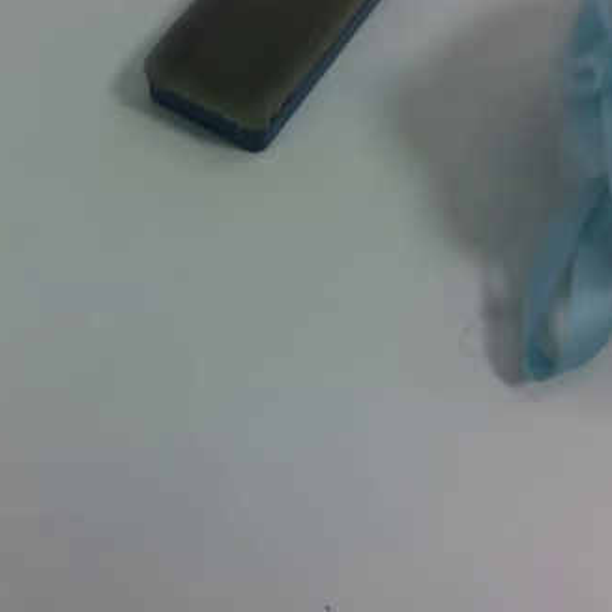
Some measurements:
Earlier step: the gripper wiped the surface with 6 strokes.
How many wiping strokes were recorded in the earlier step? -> 6 strokes
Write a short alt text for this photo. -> Dark block and looped fabric on a pale surface
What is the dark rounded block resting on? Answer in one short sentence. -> The dark block is resting on a plain, pale surface.
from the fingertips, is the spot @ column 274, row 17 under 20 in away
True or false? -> True.
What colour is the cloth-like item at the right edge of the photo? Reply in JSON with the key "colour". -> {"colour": "light blue"}
